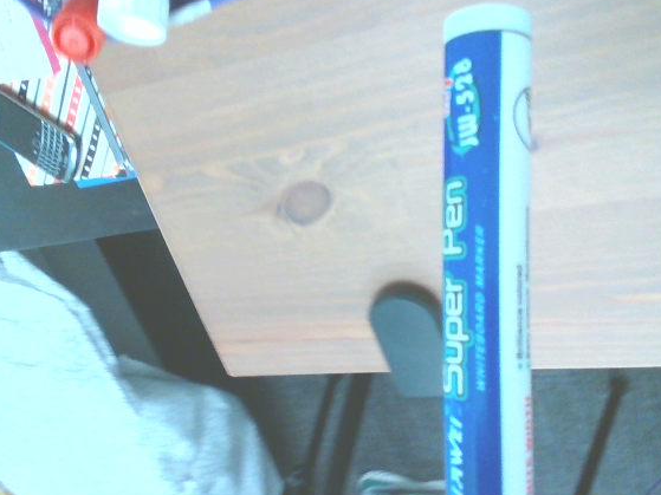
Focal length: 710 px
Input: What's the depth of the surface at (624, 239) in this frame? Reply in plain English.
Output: It's roughly 323 millimeters from the lens.
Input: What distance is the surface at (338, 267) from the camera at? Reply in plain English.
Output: It's 379 millimeters away.
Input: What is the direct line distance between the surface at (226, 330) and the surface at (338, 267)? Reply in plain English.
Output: About 91 millimeters apart.
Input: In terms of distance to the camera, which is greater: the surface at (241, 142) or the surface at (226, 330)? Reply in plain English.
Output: The surface at (226, 330), it's more distant.
